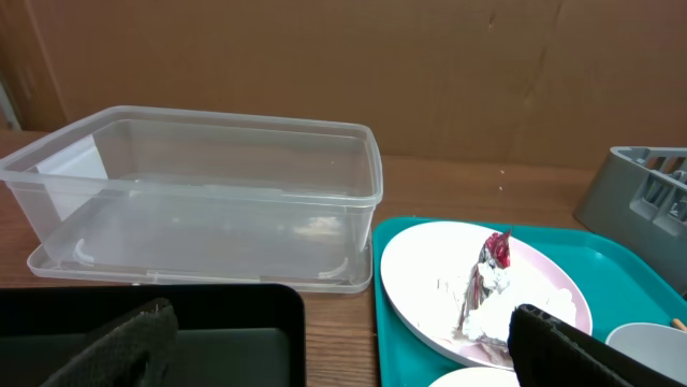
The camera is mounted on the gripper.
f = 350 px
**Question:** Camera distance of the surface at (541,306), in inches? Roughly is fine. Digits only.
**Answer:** 13

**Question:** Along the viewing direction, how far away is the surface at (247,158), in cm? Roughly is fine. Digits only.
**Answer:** 44

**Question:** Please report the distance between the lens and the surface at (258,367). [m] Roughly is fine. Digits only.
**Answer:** 0.25

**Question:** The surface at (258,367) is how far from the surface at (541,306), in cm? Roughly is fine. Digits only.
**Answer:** 26

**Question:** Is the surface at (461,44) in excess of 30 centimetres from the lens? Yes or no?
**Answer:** Yes.

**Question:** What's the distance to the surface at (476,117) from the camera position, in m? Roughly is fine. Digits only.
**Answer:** 0.59

